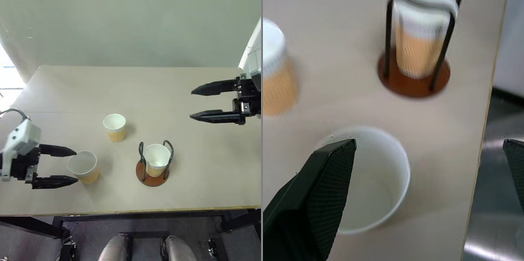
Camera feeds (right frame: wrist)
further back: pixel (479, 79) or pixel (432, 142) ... Pixel (479, 79).
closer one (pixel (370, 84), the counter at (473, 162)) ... The counter at (473, 162).
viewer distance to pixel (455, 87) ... 12.7 inches.
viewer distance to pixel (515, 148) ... 3.6 inches.
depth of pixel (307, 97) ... 11.9 inches.
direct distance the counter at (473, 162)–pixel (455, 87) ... 4.6 inches.
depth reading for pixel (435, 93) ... 12.0 inches.
